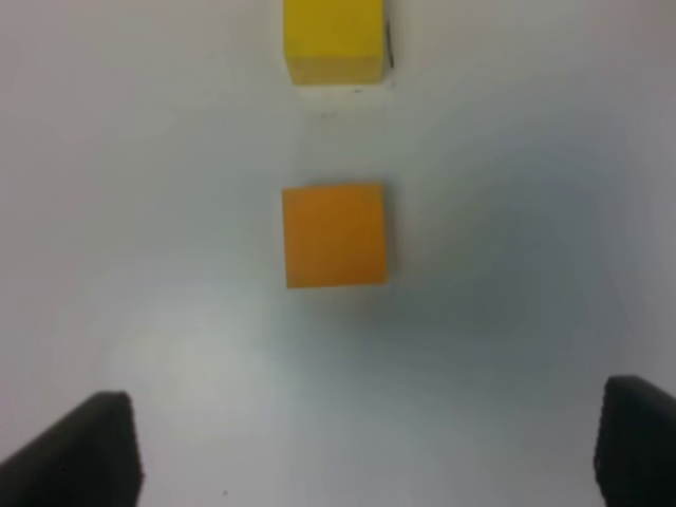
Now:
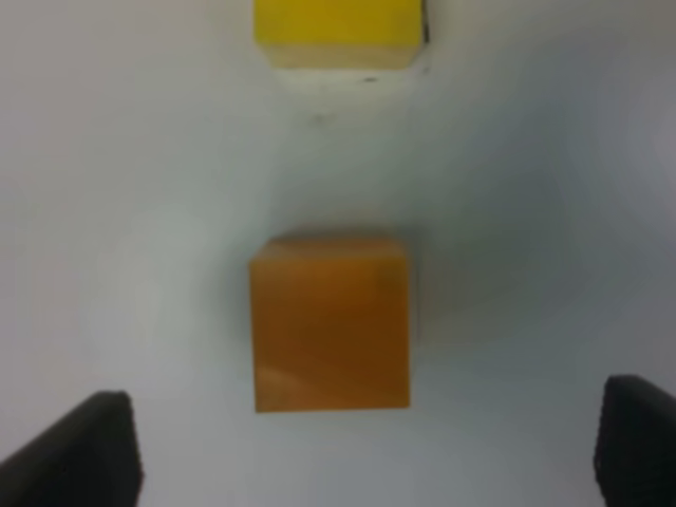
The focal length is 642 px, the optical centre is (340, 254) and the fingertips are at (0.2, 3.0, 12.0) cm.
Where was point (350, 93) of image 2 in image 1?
[344, 100]
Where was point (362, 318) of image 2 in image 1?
[355, 224]
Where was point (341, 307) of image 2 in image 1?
[342, 218]
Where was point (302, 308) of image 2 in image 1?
[317, 219]
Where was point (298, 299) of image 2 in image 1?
[314, 214]
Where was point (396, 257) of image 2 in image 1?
[376, 184]
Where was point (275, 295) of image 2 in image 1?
[299, 212]
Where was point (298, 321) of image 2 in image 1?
[314, 228]
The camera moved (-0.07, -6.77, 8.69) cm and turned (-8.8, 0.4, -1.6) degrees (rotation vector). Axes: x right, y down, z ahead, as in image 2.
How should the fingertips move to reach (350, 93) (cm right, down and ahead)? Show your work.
Match in image 1: (344, 100)
Lens distortion: small
Corrected for the turn = (344, 100) rotated by (8.8, -0.4, 1.6) degrees = (346, -9)
Disparity in y = -9 − 93 = -102 px
Pixels from centre = -9 − 254 = -263 px
Depth = (focal length × move down − pixels from centre × move ahead) / disparity = (642 × (-6.77) − (-263) × 8.69) / (-102) = (-4346.34 − (-2285.47)) / (-102) = -2060.87 / (-102) = 20.2 cm
Right of the camera = (x − centre x) × depth / focal length = (350 − 340) × 20.2 / 642 = 0.3 cm
Down from the camera = (y − centre y) × depth / focal length = (93 − 254) × 20.2 / 642 = -5.1 cm
From the fingertips = (right, down, depth) − fingertips = (0.3, -5.1, 20.2) − (0.2, 3.0, 12.0) = (0.1, -8.1, 8.2) cm
If I closed now, would that point be between the fingertips? no
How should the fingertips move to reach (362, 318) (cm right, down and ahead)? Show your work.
Match in image 1: (355, 224)
Lens distortion: small
Corrected for the turn = (355, 224) rotated by (8.8, -0.4, 1.6) degrees = (353, 124)
Disparity in y = 124 − 318 = -194 px
Pixels from centre = 124 − 254 = -130 px
Depth = (focal length × move down − pixels from centre × move ahead) / disparity = (642 × (-6.77) − (-130) × 8.69) / (-194) = (-4346.34 − (-1129.7)) / (-194) = -3216.64 / (-194) = 16.6 cm
Right of the camera = (x − centre x) × depth / focal length = (362 − 340) × 16.6 / 642 = 0.6 cm
Down from the camera = (y − centre y) × depth / focal length = (318 − 254) × 16.6 / 642 = 1.7 cm
From the fingertips = (right, down, depth) − fingertips = (0.6, 1.7, 16.6) − (0.2, 3.0, 12.0) = (0.4, -1.3, 4.6) cm
If I closed now, would that point be between the fingertips? no
